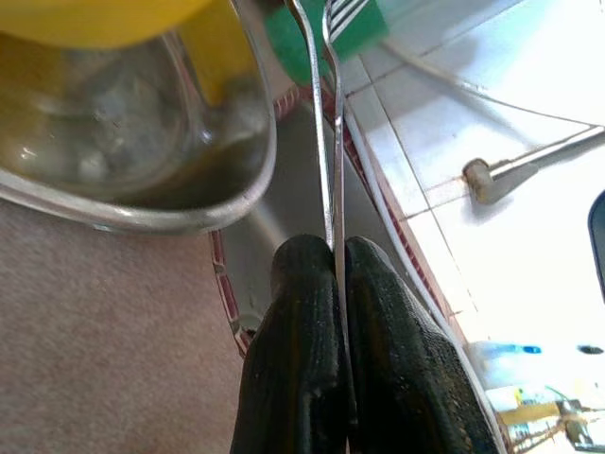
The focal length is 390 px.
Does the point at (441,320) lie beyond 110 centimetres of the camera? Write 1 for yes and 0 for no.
0
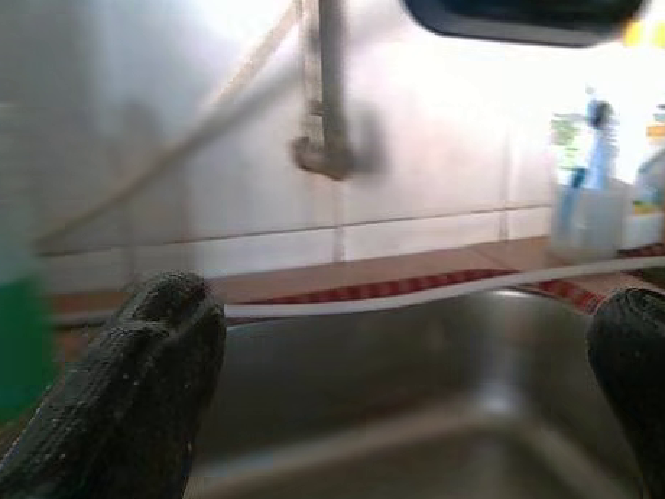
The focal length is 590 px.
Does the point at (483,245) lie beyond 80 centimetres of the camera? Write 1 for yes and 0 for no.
0
